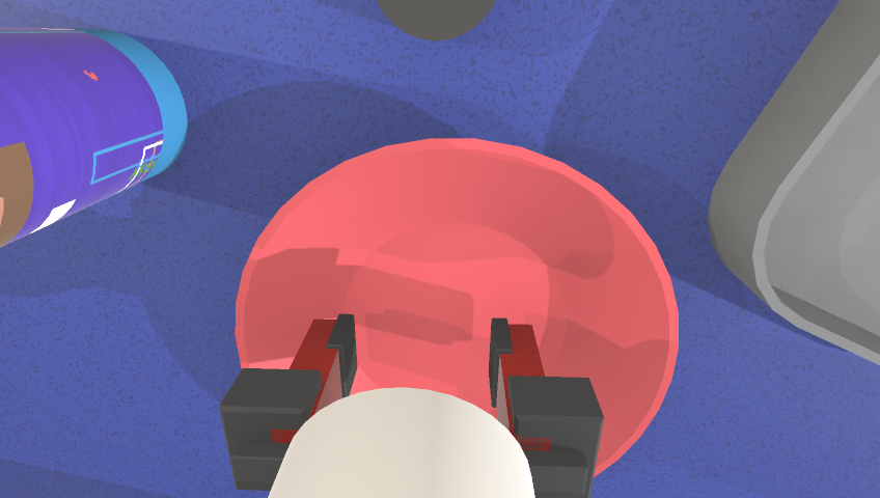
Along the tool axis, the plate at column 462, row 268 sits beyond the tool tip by 1.0 cm.
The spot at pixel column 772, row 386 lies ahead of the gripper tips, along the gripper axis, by 1.1 cm.
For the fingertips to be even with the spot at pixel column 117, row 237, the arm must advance 1.7 cm.
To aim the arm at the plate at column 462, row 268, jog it 1.4 cm to the right and 2.6 cm up.
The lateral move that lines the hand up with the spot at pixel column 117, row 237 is 11.5 cm to the left.
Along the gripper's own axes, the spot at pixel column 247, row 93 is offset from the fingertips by 5.7 cm to the left, 8.5 cm up and 1.6 cm forward.
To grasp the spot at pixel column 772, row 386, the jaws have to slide right.
